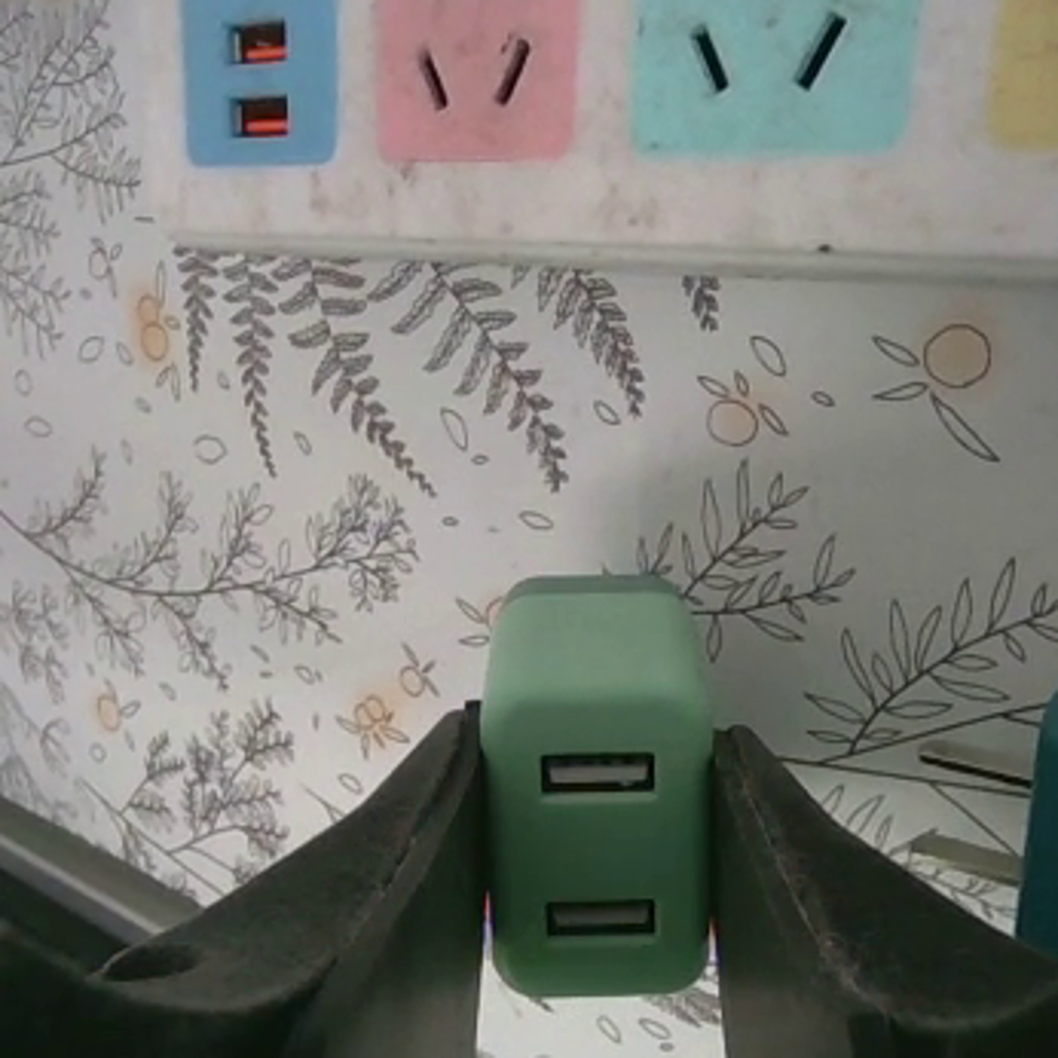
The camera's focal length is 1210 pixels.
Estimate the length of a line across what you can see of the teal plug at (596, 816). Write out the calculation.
Real size ≈ 5.2 cm
Opposite edges: (596, 579), (596, 995)
Size in the image = 995 - 579 = 416 px
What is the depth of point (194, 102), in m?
0.182
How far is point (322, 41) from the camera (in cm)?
16.3
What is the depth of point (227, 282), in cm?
23.2
